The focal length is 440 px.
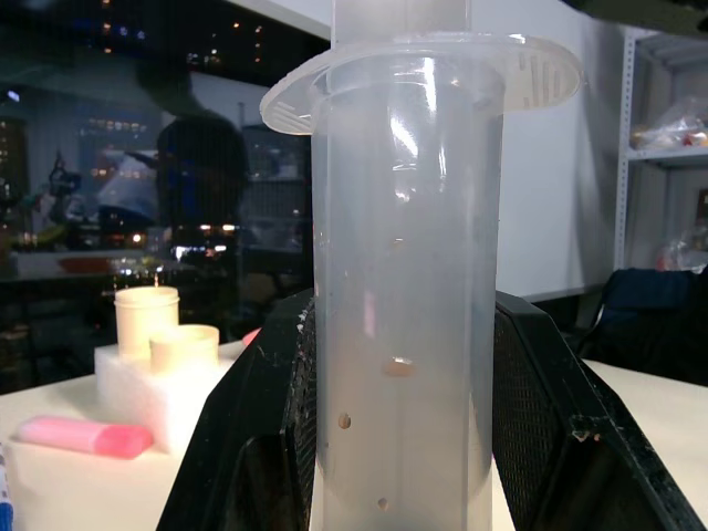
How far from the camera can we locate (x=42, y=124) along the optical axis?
831 mm

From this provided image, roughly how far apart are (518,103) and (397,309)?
0.05 m

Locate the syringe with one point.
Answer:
[403, 332]

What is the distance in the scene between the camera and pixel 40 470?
0.35m

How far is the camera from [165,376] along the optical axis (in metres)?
0.38

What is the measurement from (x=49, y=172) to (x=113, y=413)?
64.5 cm

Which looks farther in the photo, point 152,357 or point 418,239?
point 152,357

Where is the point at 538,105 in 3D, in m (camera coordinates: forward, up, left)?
(0.086, 0.032, -0.037)

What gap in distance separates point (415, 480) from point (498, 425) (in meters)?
0.02

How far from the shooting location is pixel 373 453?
0.08 meters

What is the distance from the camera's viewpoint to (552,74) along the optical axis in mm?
75

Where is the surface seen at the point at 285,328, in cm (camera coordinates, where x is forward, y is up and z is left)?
(8.1, -1.1, 1.2)

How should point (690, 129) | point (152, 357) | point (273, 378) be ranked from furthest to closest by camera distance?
1. point (690, 129)
2. point (152, 357)
3. point (273, 378)

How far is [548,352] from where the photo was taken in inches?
2.73

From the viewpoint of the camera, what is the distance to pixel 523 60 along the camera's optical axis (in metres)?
0.07

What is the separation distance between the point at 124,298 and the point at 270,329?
0.41 meters

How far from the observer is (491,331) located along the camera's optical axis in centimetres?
8.0
